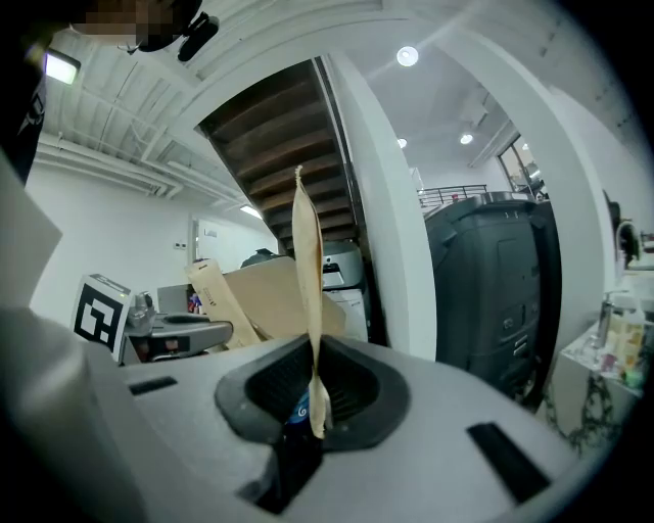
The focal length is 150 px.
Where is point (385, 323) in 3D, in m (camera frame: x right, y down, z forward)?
(0.551, 0.516, 1.174)

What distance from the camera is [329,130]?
3.890 ft

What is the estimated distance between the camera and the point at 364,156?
0.827 m

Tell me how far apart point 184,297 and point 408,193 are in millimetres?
1102

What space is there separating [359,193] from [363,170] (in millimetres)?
1208

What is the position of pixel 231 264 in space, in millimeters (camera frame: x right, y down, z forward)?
(-1734, 53, 2809)

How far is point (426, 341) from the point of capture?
41.0cm

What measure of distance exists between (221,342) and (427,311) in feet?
1.746

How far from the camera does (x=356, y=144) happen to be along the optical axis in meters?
1.025

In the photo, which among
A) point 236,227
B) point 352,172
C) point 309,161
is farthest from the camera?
point 236,227

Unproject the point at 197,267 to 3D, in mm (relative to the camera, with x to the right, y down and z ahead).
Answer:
(-172, 8, 186)

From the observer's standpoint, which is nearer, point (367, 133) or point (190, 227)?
point (367, 133)

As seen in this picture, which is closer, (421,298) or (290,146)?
(421,298)

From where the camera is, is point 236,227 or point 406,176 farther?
point 236,227

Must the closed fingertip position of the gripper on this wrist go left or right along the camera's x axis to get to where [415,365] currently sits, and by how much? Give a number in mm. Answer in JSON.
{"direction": "right", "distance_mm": 52}

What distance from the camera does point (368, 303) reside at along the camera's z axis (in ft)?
4.229

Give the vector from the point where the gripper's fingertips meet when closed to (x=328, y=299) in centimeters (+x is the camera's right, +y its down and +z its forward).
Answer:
(5.2, 13.8, 64.3)

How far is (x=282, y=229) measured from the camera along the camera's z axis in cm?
232.6

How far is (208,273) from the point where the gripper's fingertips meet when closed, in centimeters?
17.1

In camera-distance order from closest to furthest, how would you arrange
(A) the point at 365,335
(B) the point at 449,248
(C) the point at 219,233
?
1. (B) the point at 449,248
2. (A) the point at 365,335
3. (C) the point at 219,233

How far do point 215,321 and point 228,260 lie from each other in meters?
3.055

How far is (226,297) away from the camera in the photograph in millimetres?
192

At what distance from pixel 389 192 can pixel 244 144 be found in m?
1.606

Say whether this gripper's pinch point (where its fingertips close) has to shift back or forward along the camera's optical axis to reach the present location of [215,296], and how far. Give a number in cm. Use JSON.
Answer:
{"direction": "forward", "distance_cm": 7.8}

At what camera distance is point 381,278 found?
1202 millimetres

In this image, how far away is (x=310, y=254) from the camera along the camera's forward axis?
0.083 meters

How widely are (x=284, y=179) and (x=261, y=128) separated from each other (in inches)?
23.43
